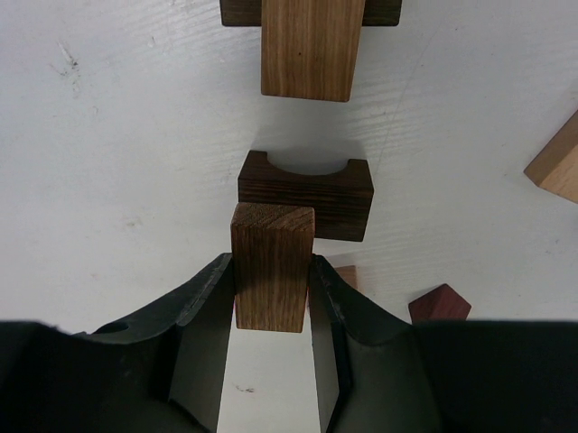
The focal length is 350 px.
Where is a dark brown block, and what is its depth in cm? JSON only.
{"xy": [340, 196], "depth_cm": 15.5}
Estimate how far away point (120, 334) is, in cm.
6.7
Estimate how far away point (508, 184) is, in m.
0.176
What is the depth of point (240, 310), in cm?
14.9
